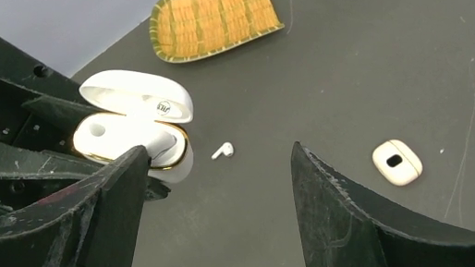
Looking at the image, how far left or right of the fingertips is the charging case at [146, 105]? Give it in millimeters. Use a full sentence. The left/right gap between the gripper fingers and the charging case at [146, 105] measures 34 mm left.
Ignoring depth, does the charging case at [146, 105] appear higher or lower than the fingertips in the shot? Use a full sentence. In the shot, the charging case at [146, 105] appears higher than the fingertips.
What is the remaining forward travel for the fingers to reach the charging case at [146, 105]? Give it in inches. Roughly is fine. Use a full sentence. To be level with the charging case at [146, 105], the gripper must still advance 1 in.
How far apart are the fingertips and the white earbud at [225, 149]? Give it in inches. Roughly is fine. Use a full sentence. Right now, the white earbud at [225, 149] is 14 in from the gripper tips.
